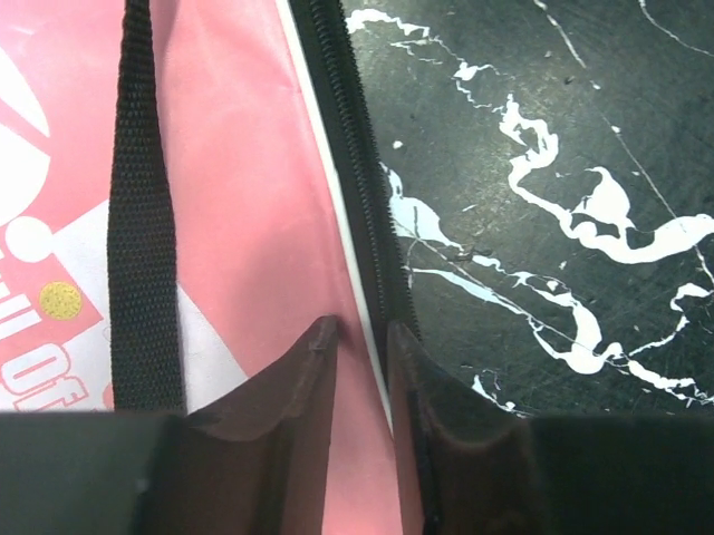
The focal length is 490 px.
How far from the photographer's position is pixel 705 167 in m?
0.15

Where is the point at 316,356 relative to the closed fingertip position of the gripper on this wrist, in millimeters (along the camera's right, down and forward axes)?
(-11, 2, -32)

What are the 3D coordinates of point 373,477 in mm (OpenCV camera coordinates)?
(5, 71, 161)

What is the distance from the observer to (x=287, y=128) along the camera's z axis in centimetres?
13.7

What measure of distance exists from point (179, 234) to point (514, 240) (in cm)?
10.2

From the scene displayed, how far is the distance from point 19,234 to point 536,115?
15.2 centimetres

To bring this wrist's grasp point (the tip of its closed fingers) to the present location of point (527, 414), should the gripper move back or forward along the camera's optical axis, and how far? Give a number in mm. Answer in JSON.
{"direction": "forward", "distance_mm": 18}

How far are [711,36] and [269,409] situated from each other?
6.26 inches

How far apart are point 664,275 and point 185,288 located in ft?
0.50

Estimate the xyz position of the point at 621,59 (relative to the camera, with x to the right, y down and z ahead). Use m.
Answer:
(0.077, -0.061, 0.139)

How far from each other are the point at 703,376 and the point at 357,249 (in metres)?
0.13

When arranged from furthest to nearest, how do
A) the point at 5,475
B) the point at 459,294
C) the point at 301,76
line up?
1. the point at 459,294
2. the point at 301,76
3. the point at 5,475

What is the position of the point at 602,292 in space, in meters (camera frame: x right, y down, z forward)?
(0.081, 0.008, 0.157)

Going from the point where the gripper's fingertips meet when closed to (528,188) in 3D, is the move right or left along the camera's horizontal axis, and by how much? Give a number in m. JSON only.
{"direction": "right", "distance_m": 0.052}

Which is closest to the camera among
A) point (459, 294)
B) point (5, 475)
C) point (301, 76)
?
point (5, 475)

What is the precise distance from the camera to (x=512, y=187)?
0.15 m

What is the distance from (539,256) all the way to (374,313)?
2.21 inches

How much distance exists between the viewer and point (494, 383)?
16.5 centimetres

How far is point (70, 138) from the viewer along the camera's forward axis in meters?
0.13

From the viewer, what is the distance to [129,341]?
141mm

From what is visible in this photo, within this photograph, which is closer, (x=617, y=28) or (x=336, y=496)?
(x=617, y=28)

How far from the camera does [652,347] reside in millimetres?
162

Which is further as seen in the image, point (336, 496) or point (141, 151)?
point (336, 496)

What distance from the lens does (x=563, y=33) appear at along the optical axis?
0.449 ft

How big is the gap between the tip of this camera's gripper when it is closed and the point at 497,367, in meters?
0.05

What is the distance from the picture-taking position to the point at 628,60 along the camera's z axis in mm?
139
